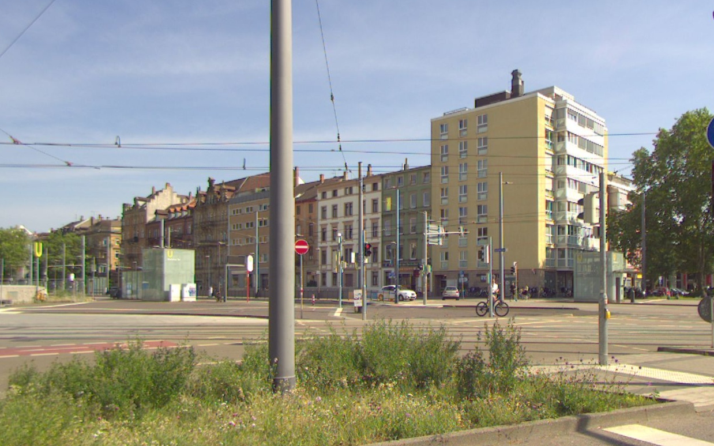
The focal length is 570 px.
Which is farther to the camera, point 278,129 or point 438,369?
point 438,369

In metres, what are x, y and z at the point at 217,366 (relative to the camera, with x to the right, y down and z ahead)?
(-1.72, 1.72, 7.04)

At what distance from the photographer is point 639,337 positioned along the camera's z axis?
14065mm

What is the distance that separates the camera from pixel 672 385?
742 cm

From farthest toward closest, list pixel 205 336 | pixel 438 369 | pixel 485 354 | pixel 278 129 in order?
pixel 205 336 → pixel 438 369 → pixel 485 354 → pixel 278 129

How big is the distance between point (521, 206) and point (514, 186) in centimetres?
251

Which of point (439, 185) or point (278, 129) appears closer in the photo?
point (278, 129)

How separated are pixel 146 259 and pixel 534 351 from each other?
140 feet

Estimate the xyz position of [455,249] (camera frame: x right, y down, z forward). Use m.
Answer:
(12.66, 3.24, 72.20)

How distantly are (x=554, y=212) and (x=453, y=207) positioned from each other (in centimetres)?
1256

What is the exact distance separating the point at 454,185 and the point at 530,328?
57100mm

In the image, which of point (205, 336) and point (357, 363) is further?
point (205, 336)

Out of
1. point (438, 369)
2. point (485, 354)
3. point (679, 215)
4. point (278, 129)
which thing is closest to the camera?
point (278, 129)

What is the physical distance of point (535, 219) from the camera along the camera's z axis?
64.7m

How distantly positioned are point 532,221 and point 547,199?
4388mm

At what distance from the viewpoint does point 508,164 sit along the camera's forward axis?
222ft

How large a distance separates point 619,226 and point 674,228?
869 cm

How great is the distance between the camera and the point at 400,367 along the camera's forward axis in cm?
748

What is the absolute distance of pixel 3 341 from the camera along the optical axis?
538 inches

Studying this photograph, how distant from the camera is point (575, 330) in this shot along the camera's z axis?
16.3 meters

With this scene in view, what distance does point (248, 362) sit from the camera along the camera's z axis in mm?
7837

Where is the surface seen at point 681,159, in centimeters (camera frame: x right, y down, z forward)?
(3402, -639, 5838)

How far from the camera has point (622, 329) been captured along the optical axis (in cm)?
1643
